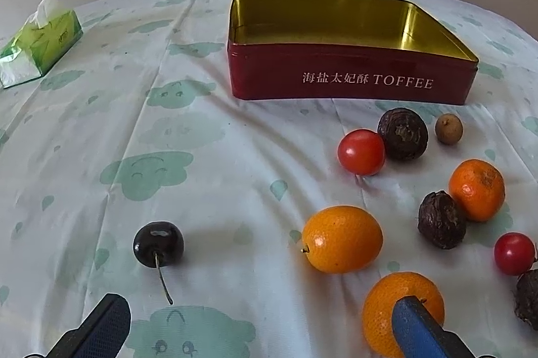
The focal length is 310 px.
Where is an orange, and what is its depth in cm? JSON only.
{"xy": [341, 237], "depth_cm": 14.3}
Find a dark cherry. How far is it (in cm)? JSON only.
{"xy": [161, 239], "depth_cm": 15.6}
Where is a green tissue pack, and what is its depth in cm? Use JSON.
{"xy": [51, 29], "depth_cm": 32.9}
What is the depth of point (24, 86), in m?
0.32
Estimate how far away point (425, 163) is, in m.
0.21
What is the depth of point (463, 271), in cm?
15.6
